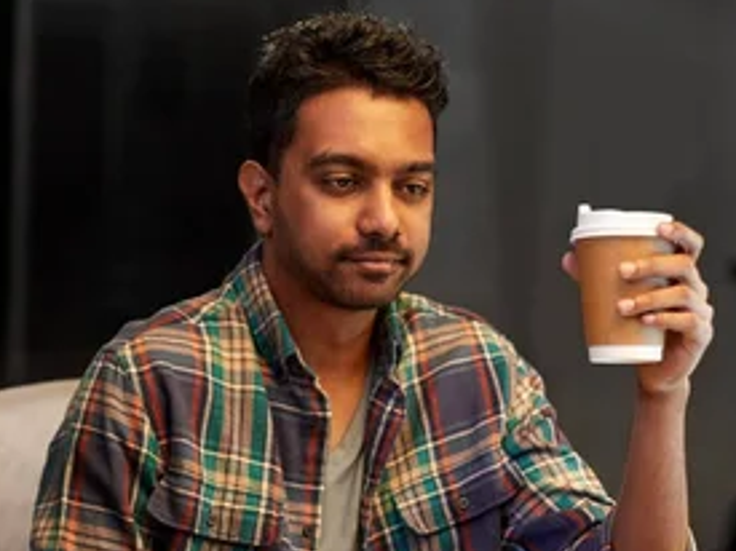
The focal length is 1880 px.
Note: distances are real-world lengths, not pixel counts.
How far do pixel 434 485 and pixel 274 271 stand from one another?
33cm

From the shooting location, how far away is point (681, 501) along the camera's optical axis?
2.01 metres

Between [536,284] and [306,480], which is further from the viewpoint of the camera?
[536,284]

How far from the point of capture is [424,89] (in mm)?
2262

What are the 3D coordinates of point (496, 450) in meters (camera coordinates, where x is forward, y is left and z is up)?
(2.19, -0.15, -0.20)

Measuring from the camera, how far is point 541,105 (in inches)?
165

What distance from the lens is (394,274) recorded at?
2.17 meters

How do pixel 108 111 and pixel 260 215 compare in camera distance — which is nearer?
pixel 260 215

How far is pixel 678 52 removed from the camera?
410 cm

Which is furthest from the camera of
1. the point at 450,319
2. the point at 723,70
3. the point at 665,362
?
the point at 723,70

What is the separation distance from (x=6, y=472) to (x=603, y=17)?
2.38m

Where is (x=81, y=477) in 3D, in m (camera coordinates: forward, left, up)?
(2.01, 0.31, -0.22)

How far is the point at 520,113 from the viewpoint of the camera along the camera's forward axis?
4.20 metres

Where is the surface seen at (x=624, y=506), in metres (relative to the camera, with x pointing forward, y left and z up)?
(2.00, -0.27, -0.25)

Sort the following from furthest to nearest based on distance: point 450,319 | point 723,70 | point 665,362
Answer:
point 723,70 > point 450,319 > point 665,362

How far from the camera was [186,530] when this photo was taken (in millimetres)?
2033

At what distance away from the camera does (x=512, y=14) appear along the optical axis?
4206 mm

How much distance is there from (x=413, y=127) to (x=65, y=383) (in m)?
0.52

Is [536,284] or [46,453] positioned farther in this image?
[536,284]

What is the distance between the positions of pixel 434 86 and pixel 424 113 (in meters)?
0.04

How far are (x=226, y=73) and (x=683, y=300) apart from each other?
271 cm

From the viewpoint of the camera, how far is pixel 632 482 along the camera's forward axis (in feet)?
6.56

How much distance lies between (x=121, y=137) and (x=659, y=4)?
1270mm
